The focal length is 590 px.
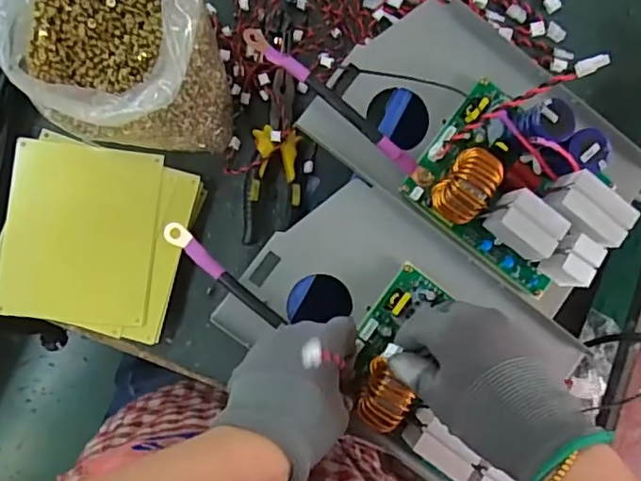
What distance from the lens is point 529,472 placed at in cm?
30.8

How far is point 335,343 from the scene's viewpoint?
1.275ft

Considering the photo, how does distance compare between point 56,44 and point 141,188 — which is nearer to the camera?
point 56,44

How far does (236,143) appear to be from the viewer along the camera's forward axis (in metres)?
0.556

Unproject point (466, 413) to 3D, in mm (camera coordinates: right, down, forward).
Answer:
(83, 98, 334)

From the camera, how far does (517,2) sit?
0.592 m

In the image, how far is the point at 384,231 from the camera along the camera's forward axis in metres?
0.487

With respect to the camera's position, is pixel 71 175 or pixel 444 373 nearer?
pixel 444 373

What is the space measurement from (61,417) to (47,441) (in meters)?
0.054

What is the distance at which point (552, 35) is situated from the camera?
1.971 ft

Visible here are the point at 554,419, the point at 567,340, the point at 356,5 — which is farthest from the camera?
the point at 356,5

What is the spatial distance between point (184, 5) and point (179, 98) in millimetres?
71

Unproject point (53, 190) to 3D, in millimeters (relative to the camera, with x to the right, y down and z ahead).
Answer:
(-234, -44, 514)

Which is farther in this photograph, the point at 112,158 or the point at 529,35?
the point at 529,35

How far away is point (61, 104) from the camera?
0.412 m

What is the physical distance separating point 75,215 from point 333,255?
0.230 meters

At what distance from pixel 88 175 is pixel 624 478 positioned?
45.9 cm

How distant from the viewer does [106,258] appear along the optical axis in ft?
1.701

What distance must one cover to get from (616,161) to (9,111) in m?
0.533

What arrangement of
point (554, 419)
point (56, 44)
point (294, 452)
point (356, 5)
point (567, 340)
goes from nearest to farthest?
point (554, 419) < point (294, 452) < point (56, 44) < point (567, 340) < point (356, 5)

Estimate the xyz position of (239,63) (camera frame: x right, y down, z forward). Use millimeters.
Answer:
(-75, -165, 548)

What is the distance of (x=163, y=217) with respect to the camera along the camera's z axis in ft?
1.720

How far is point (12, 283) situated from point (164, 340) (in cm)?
13.7
